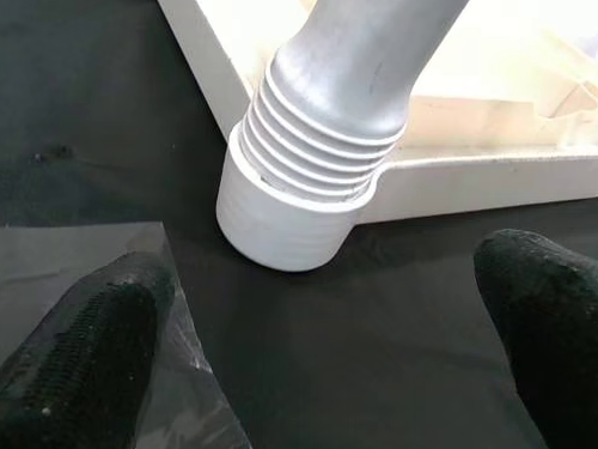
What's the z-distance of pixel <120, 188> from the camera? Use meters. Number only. 0.194
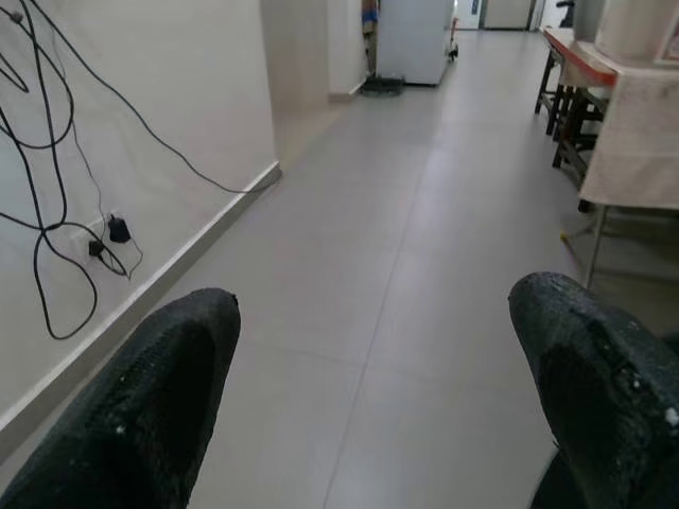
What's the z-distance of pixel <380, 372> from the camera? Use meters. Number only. 0.987
